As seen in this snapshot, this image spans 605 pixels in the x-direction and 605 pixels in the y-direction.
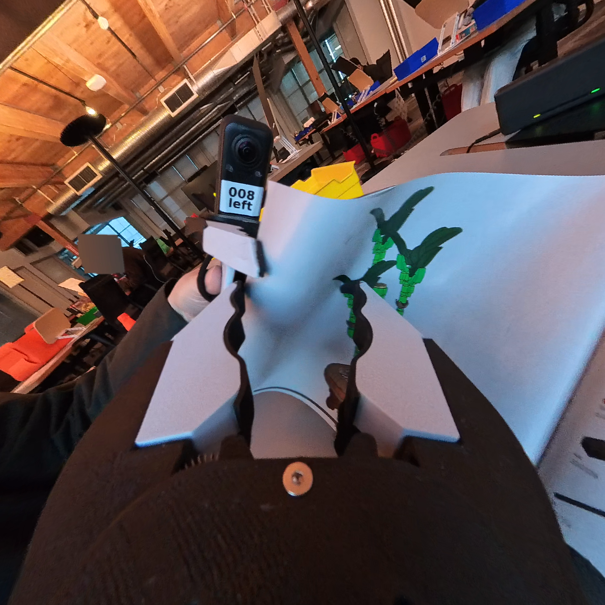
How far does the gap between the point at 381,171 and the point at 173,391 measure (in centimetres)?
65.6

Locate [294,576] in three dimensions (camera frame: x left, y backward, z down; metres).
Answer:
(0.001, -0.039, 0.042)

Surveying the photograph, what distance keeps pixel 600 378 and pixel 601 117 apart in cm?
33.0

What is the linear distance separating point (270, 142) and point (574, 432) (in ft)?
0.894

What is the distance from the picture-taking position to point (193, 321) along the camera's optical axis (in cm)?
10.0

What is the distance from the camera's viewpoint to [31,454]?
26.3 centimetres

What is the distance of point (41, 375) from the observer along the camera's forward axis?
1.775m

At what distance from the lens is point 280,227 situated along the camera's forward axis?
4.88 inches

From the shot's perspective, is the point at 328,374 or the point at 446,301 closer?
the point at 446,301

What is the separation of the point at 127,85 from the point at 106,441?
24.176ft

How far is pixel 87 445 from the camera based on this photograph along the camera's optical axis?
6.0 cm

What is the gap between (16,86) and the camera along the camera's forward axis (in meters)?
3.477

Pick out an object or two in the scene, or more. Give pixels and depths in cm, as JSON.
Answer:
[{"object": "printed sheet", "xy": [576, 475], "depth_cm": 10.8}]

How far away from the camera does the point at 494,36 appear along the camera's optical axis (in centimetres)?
151.8

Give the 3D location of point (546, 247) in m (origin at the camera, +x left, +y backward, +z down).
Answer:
(-0.108, -0.113, -0.024)

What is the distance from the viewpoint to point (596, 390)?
0.122 meters

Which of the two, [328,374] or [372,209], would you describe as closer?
[372,209]
